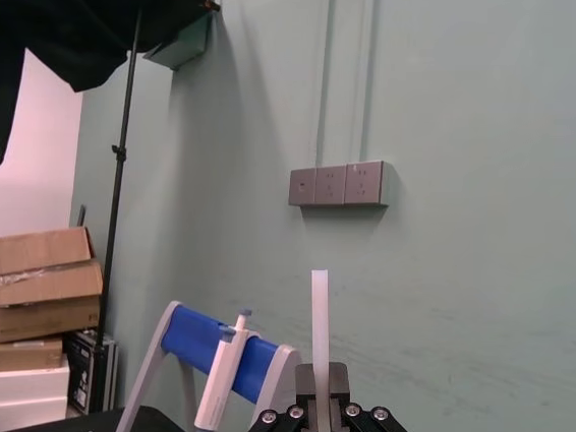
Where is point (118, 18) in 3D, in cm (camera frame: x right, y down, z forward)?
(-47.4, -55.2, 114.6)

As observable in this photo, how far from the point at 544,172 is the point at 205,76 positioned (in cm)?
112.5

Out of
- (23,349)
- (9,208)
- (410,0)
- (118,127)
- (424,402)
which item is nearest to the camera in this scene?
(424,402)

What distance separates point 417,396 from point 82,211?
2.066m

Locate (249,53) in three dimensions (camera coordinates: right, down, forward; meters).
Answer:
(-0.114, -0.487, 1.220)

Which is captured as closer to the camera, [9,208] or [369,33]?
[369,33]

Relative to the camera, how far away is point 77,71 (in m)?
1.148

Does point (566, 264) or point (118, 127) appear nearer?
point (566, 264)

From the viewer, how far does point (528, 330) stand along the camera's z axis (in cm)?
59.1

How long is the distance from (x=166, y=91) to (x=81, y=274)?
85.9 cm

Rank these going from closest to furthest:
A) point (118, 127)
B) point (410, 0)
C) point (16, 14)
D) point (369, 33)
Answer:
1. point (410, 0)
2. point (369, 33)
3. point (16, 14)
4. point (118, 127)

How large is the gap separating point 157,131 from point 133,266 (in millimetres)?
562

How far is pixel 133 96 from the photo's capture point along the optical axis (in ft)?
6.069

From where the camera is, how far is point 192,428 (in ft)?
2.317

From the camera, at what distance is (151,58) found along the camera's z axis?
1.507 metres

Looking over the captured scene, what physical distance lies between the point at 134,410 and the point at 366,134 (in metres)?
0.674

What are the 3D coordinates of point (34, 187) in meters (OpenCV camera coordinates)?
(-1.460, -0.163, 2.324)

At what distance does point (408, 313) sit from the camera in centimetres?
73.9

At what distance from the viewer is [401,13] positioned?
835mm

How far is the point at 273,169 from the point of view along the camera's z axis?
1.075m

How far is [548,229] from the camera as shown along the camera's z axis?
0.593 metres

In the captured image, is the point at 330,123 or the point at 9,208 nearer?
the point at 330,123

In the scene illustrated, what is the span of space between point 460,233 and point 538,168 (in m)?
0.157
